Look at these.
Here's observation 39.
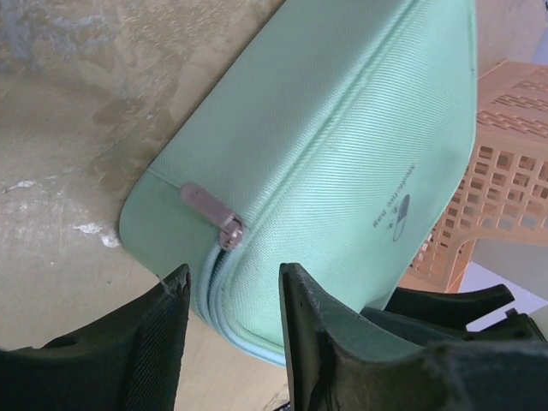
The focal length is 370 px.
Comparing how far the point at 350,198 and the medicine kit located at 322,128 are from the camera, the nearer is the medicine kit located at 322,128.
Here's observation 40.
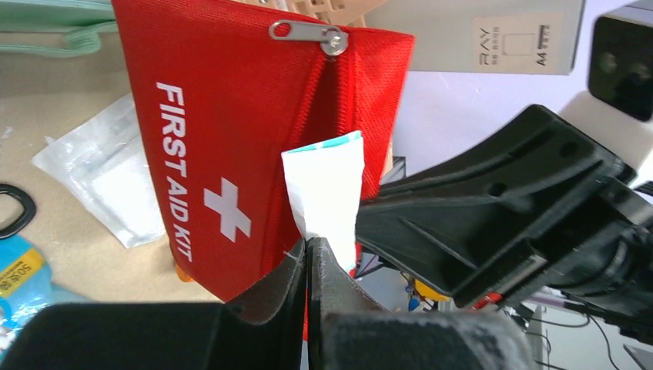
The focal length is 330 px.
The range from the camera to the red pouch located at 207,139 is 155 millimetres.
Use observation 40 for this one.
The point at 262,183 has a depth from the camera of 148 millimetres.
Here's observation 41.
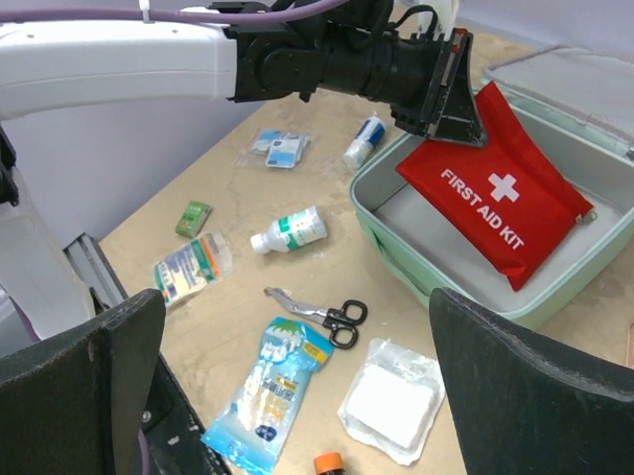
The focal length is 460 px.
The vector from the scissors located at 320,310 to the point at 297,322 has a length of 32 millimetres.
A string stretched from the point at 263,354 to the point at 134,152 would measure 433 millimetres.
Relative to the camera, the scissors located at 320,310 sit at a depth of 565 millimetres.
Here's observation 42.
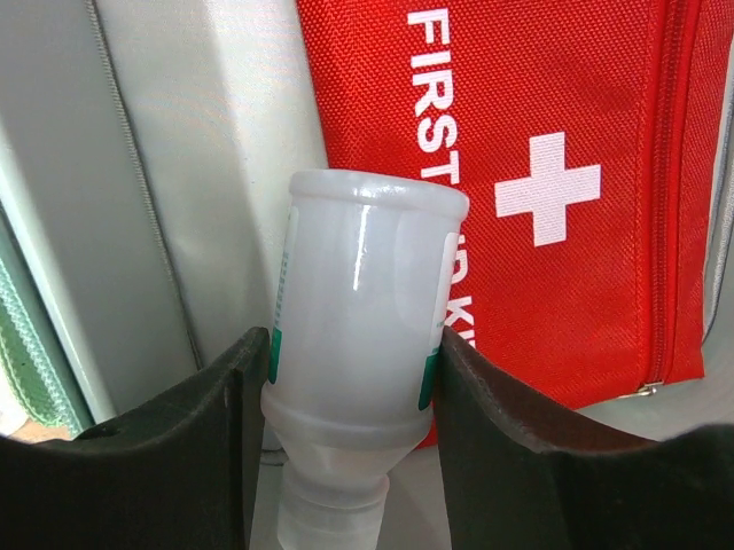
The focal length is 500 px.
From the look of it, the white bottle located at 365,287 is 109 millimetres from the camera.
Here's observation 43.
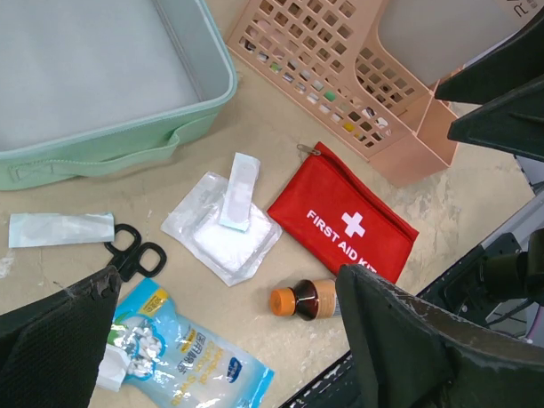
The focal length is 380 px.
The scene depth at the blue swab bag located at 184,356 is 350 millimetres.
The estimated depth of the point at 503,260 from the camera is 542 millimetres.
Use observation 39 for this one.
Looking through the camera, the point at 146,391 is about 78 millimetres away.
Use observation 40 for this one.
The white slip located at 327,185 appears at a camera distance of 139 millimetres.
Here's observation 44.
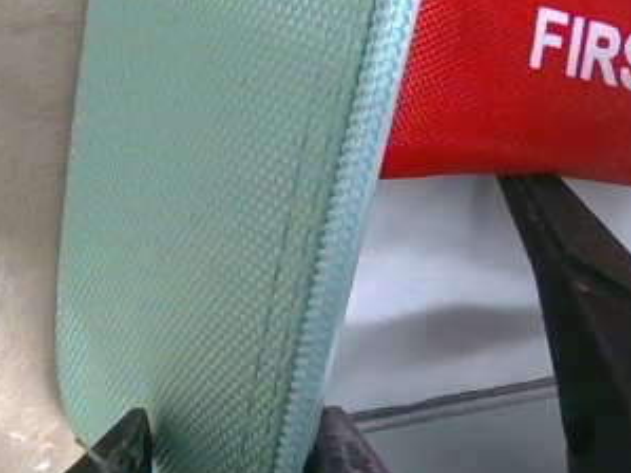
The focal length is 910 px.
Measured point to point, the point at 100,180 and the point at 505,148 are 89 millimetres apart.
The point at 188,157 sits 132 millimetres from the camera.
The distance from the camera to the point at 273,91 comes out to 114 millimetres.
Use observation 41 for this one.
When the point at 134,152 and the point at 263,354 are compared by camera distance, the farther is the point at 134,152.
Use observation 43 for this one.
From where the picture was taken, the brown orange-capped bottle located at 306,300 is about 401 millimetres away.
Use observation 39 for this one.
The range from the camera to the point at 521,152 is 395 millimetres.
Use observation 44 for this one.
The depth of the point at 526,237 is 197 millimetres.
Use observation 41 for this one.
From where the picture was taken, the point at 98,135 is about 705 millimetres away.
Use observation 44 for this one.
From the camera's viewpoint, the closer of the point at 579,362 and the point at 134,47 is the point at 134,47.
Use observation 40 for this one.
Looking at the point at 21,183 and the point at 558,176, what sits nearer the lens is the point at 558,176.
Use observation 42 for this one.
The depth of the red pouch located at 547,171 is 159 millimetres.
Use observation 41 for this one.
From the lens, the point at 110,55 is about 307 millimetres away.
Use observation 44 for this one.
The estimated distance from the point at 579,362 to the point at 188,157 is 88 millimetres.
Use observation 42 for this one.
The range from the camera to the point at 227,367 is 105 millimetres.
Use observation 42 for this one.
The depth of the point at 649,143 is 164 millimetres.
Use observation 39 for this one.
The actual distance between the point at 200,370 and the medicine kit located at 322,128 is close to 256 millimetres.
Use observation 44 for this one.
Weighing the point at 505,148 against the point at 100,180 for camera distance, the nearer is the point at 100,180.
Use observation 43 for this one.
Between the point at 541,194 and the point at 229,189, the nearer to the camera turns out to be the point at 229,189.
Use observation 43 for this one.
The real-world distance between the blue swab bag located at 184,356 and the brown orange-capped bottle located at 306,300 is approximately 135 millimetres.
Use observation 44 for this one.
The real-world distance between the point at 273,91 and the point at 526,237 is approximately 98 millimetres.
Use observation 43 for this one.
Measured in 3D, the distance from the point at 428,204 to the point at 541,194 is 298 millimetres.
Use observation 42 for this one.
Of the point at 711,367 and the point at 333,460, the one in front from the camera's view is the point at 333,460.
